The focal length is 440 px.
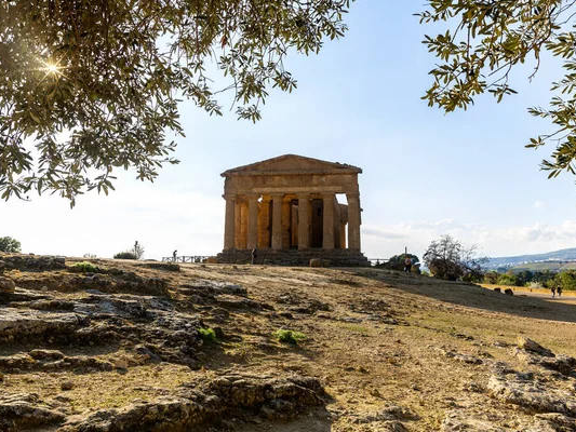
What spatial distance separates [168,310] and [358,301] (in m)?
6.91

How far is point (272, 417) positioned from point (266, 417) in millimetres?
64

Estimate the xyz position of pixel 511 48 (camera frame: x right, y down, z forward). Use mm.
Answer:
(2085, -1566, 4154)

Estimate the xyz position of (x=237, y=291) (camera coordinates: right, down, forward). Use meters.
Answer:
(-1.19, 1.76, 10.38)

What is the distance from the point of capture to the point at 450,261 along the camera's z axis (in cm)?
4228

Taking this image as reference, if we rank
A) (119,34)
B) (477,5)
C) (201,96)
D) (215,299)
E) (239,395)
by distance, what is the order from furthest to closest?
1. (215,299)
2. (201,96)
3. (119,34)
4. (239,395)
5. (477,5)

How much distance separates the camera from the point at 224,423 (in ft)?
13.4

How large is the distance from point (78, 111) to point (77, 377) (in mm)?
2911

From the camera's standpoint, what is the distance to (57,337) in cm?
540

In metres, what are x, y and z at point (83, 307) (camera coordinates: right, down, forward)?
(-2.92, 1.31, 6.33)

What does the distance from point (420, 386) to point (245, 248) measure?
31.1 metres

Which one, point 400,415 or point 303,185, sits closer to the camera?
point 400,415

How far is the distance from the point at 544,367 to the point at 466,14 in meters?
6.17

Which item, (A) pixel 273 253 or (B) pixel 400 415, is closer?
(B) pixel 400 415

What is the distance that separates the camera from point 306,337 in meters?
7.65

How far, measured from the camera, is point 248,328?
7.69 m

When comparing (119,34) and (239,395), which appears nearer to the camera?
(239,395)

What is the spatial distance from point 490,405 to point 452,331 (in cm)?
521

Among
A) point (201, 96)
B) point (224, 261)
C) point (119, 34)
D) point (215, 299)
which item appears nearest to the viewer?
point (119, 34)

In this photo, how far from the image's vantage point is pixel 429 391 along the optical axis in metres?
5.69

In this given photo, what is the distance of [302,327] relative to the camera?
8423mm

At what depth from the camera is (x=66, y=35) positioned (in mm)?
4810

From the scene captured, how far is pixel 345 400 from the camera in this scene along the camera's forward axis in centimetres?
508
